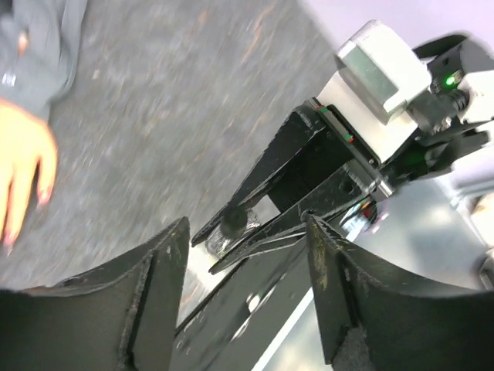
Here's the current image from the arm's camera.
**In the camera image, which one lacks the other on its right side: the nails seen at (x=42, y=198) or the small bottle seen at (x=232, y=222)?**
The small bottle.

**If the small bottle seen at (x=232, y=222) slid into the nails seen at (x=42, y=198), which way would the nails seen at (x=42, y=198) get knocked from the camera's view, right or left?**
Left.

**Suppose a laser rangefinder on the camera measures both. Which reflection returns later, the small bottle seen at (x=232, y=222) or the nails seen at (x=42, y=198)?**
The nails.

